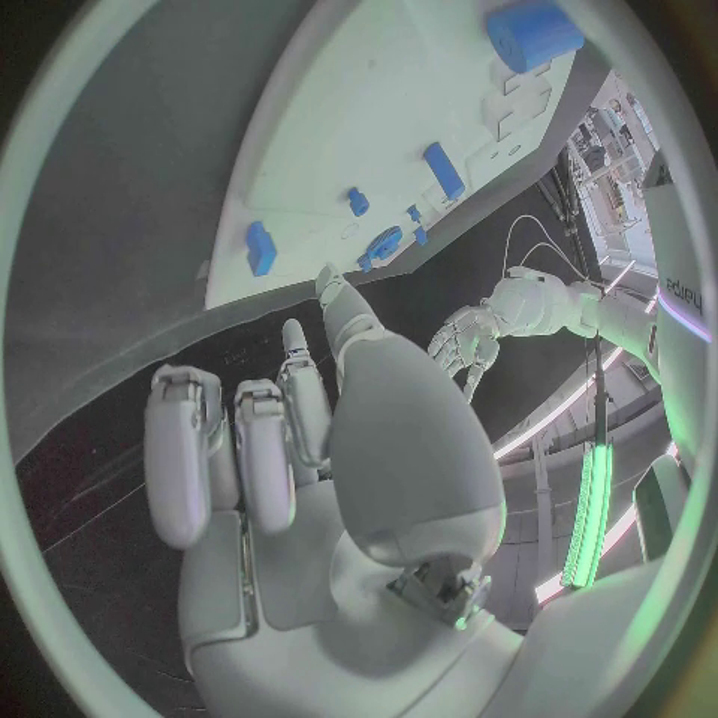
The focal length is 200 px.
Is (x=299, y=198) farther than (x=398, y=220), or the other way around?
(x=398, y=220)

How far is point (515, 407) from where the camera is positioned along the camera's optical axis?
41.15 inches

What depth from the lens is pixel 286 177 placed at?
8.4cm

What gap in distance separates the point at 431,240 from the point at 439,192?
29.3cm

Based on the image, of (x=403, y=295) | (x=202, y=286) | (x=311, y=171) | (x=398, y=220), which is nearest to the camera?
(x=311, y=171)

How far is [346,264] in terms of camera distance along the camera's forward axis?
30.0 cm

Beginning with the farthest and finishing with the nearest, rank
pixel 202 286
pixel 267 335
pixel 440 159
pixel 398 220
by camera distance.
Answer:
pixel 267 335, pixel 398 220, pixel 202 286, pixel 440 159

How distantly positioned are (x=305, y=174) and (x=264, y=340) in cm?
80.8

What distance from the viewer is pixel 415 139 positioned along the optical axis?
100 millimetres

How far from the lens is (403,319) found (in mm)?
1067

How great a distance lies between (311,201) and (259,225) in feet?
0.12

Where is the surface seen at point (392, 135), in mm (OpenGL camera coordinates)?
(23, 106, -90)

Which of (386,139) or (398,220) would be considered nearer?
(386,139)

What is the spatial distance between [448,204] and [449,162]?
19.2 cm

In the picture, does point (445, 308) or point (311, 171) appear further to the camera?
point (445, 308)

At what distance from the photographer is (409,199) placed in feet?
0.69

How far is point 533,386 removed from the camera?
96.6cm

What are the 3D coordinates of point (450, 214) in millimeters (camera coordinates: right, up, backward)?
(208, 245, -358)

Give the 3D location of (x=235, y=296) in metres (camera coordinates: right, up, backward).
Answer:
(-0.120, 0.051, -0.182)

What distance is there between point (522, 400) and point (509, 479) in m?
2.06

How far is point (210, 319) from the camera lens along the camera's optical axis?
0.19 metres

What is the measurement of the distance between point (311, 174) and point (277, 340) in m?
0.81

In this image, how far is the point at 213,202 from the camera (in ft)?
0.28
